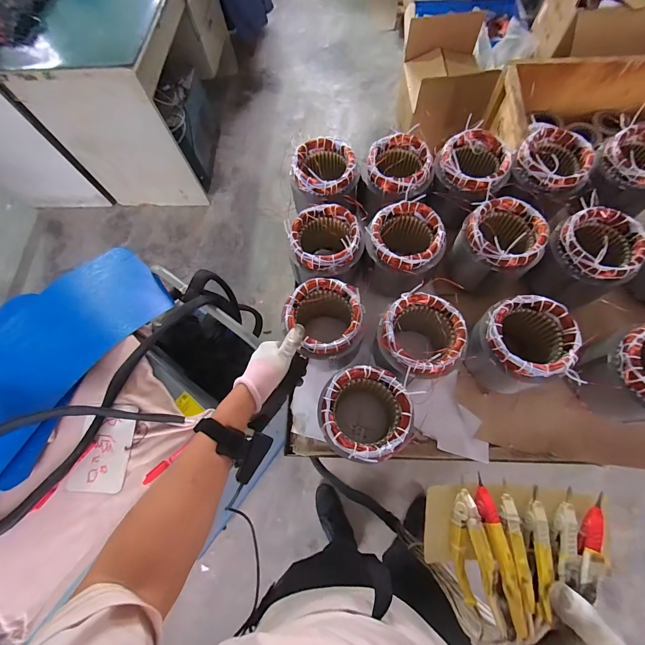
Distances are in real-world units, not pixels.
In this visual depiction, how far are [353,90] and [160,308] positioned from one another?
7.352 ft

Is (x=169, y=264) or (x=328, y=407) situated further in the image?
(x=169, y=264)

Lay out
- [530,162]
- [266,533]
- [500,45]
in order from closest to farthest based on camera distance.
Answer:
[530,162] → [266,533] → [500,45]

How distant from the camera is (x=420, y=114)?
1580mm

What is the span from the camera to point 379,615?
37.6cm

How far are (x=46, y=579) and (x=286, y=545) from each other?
3.022ft

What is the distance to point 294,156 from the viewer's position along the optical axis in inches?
28.37

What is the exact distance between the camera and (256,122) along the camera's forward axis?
216.1 centimetres

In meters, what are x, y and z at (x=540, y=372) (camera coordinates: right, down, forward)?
(0.351, 0.080, 0.522)

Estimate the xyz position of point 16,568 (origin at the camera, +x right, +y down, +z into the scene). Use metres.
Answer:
(-0.521, 0.420, 0.553)

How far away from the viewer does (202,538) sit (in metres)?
0.384

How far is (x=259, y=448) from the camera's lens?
471 mm

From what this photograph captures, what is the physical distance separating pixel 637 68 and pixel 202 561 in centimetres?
275.7

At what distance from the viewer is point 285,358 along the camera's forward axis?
51.5 centimetres

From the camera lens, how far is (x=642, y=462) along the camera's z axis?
2.006ft

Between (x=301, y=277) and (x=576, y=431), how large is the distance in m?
0.605

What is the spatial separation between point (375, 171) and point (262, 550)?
53.71 inches

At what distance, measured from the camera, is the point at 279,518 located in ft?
4.320

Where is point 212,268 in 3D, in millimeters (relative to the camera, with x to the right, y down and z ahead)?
(-616, -304, 1822)

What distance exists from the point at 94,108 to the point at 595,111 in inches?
93.21

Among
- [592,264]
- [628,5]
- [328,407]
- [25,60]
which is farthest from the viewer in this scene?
[628,5]

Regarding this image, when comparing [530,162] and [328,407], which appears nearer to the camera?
[328,407]

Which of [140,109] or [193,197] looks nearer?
[140,109]
